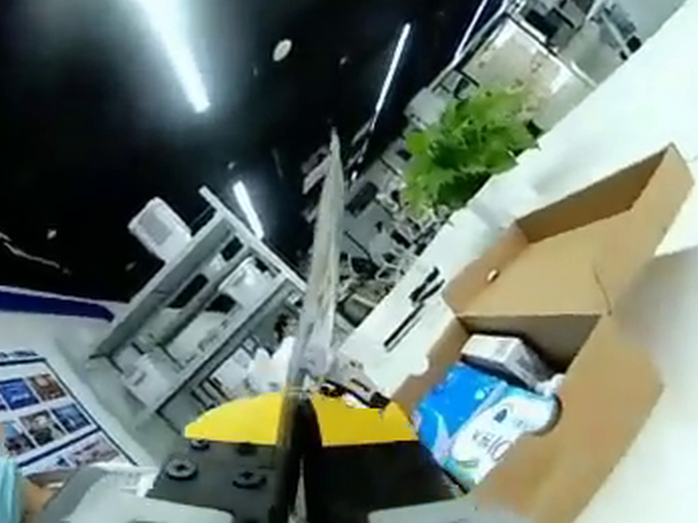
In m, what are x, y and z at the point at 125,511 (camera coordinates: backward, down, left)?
(-0.054, 0.043, 0.034)

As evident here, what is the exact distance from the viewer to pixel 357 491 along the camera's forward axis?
0.251ft

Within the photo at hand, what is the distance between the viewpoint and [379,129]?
4.814m

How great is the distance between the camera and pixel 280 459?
0.079 meters

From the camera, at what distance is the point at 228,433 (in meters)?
0.084

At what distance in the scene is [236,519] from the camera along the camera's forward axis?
61mm

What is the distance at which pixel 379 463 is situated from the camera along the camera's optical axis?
3.35 inches

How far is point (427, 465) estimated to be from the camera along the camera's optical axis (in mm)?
84

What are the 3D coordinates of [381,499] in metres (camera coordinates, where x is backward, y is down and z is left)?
(-0.075, 0.047, -0.008)

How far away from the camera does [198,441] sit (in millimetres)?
78

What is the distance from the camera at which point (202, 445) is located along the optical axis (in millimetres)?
77

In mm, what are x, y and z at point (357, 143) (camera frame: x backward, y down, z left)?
(-4681, -1324, -109)
